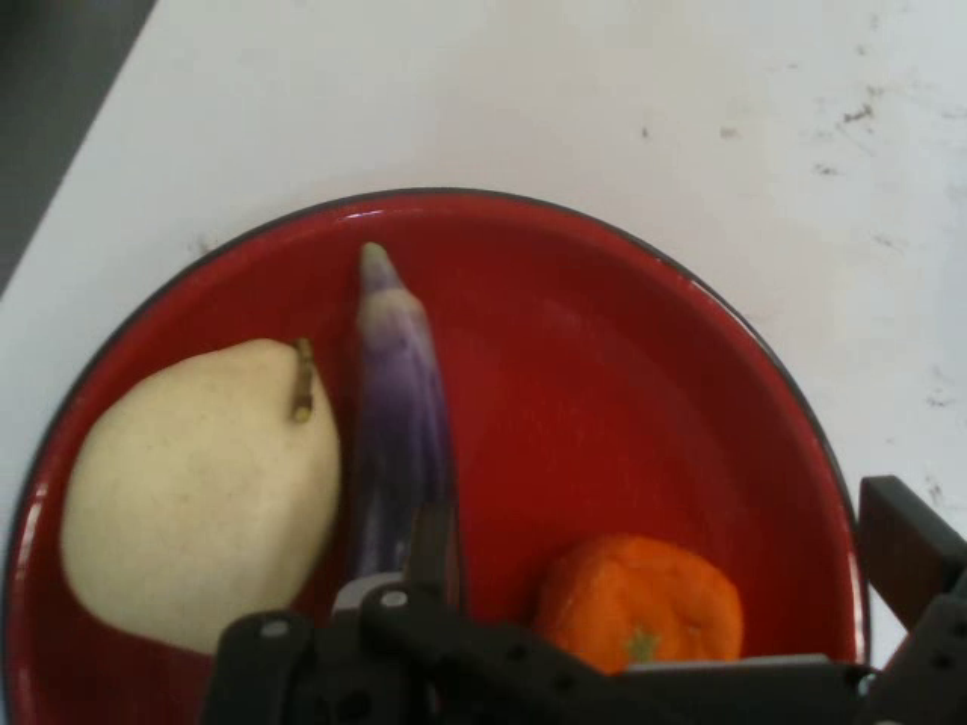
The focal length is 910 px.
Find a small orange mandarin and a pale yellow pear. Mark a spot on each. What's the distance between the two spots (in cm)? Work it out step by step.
Small orange mandarin: pixel (644, 598), depth ≈ 23.9 cm
Pale yellow pear: pixel (197, 493), depth ≈ 23.6 cm
Offset across the image ≈ 11.9 cm
Depth offset = 23.9 - 23.6 = 0.3 cm
Total distance = √(offset across the image² + depth offset²) = √(11.9² + 0.3²) = 11.9 cm
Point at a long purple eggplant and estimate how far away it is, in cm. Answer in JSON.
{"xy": [395, 425], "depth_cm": 26.7}
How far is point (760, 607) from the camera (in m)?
0.276
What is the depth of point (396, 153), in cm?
33.1
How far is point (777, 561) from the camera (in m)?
0.275
